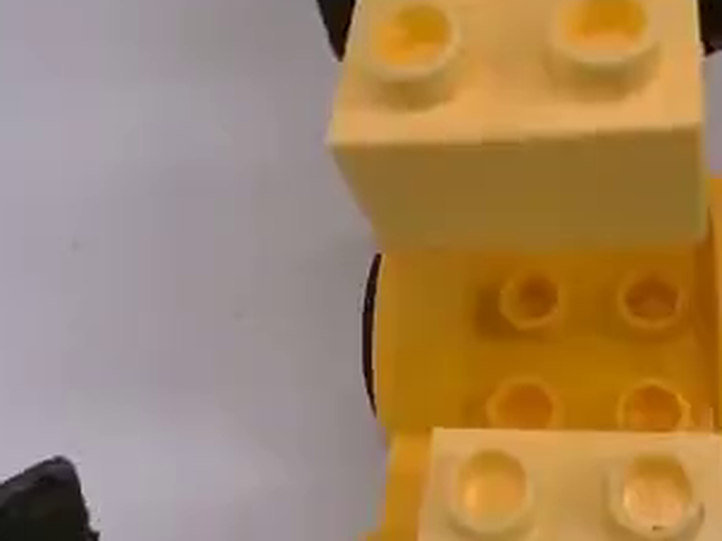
How far is the surface at [711, 201] to the surface at [618, 1], in cm? Answer in JSON. -> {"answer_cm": 5.6}
Between the surface at [618, 1] and the surface at [308, 311], which is at greater depth? Answer in JSON. -> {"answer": "surface at [308, 311]"}
Let me know the depth of the surface at [711, 201]. Answer in cm. Answer in JSON. -> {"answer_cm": 12.2}
Order the surface at [8, 234] and the surface at [513, 208] by distance to the camera: which is closest? Answer in JSON. -> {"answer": "surface at [513, 208]"}
So how far away from us is the surface at [70, 518] in this picture, in cm? Answer in JSON. -> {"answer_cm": 10.1}
Can you tell how far the surface at [246, 341] is from the camera, in cm? Answer in JSON. -> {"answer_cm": 16.3}
Length of the straight line joining the surface at [8, 234] and the surface at [308, 311], in cm? Answer in JSON. -> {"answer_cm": 6.4}
